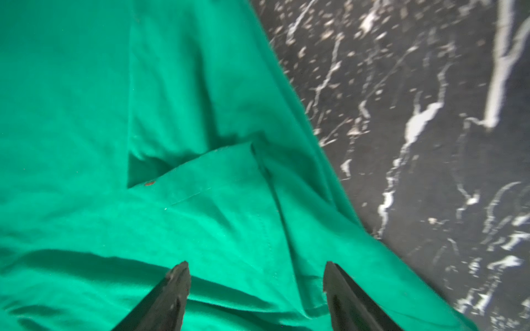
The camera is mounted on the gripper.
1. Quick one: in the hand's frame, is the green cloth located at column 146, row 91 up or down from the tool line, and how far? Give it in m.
up 0.075
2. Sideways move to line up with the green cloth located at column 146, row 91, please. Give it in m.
left 0.073
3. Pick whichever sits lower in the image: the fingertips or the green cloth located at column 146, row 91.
the fingertips
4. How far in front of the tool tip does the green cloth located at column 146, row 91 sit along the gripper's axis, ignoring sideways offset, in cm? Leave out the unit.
6.6
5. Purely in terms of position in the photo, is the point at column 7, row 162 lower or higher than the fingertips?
higher
